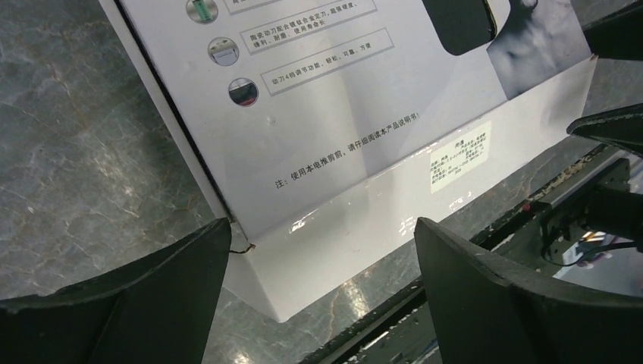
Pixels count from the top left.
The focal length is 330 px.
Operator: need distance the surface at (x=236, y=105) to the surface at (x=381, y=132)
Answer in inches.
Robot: 3 in
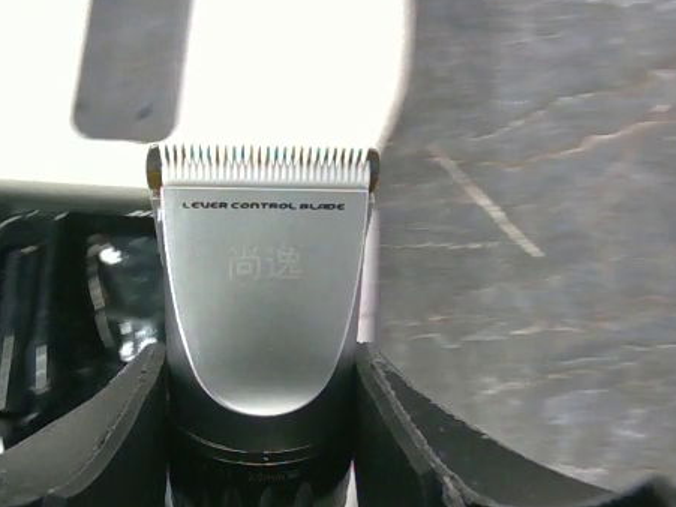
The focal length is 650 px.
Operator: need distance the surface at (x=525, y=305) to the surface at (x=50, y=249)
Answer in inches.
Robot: 8 in
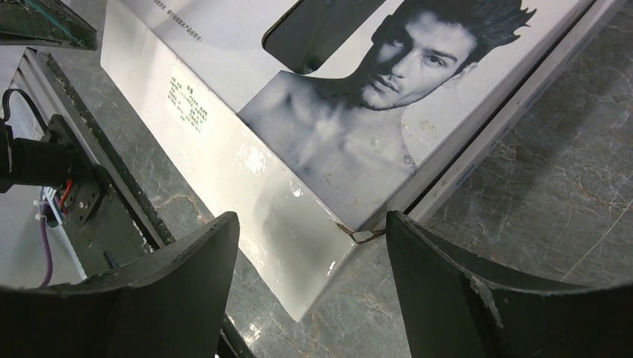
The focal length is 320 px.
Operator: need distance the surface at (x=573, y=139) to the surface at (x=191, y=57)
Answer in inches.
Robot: 9 in
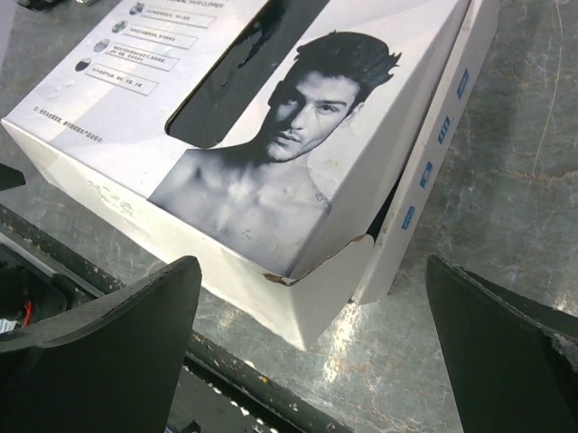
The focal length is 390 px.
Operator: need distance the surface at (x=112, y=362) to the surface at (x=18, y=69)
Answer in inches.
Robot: 26 in
